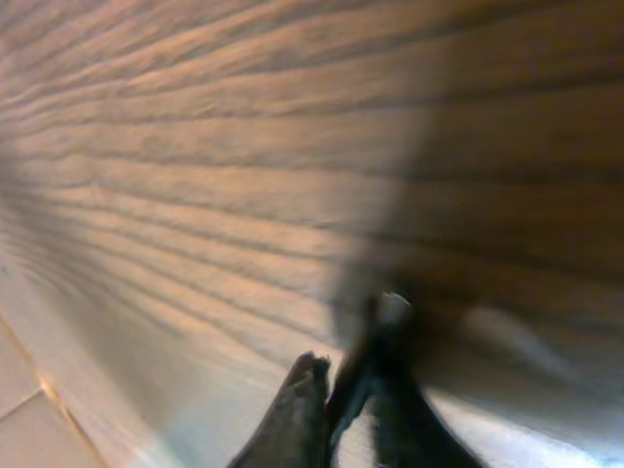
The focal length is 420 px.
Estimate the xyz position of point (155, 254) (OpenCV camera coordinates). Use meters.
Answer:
(-0.054, 0.007, 0.150)

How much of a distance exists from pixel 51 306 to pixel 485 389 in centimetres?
33.9

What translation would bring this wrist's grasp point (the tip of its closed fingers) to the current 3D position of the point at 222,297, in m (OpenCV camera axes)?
(-0.033, -0.015, 0.038)

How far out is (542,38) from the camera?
4.6 centimetres

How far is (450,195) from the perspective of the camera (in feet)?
0.210

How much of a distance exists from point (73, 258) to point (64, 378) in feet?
1.217

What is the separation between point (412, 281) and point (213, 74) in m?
0.057

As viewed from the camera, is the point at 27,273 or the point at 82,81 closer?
the point at 82,81

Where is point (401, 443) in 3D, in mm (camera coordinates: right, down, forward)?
(13, 30, 59)

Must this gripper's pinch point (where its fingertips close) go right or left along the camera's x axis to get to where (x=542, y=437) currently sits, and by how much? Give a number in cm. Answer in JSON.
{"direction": "right", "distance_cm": 3.7}

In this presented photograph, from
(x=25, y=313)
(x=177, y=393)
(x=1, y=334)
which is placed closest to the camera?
(x=177, y=393)

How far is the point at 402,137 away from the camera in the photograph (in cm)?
6.5

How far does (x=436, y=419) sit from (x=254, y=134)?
6.2 cm

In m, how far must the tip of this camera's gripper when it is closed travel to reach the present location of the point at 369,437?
0.033

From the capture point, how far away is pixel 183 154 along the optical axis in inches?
4.23

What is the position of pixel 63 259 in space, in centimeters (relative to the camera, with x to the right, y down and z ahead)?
(-13.5, 1.4, 23.6)

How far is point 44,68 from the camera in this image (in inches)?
5.29

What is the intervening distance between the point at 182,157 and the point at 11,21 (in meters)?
0.079

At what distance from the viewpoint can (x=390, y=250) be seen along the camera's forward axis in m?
0.078

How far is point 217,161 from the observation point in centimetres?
9.9

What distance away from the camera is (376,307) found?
87 mm

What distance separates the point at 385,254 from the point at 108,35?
8.4cm

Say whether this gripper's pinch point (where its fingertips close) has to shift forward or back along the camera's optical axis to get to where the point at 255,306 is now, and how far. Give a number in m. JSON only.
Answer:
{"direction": "forward", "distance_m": 0.027}

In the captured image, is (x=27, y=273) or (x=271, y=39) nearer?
(x=271, y=39)

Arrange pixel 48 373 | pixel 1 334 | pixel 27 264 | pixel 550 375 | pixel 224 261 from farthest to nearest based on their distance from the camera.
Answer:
pixel 1 334 → pixel 48 373 → pixel 27 264 → pixel 224 261 → pixel 550 375

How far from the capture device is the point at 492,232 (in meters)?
0.063

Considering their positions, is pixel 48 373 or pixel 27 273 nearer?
pixel 27 273
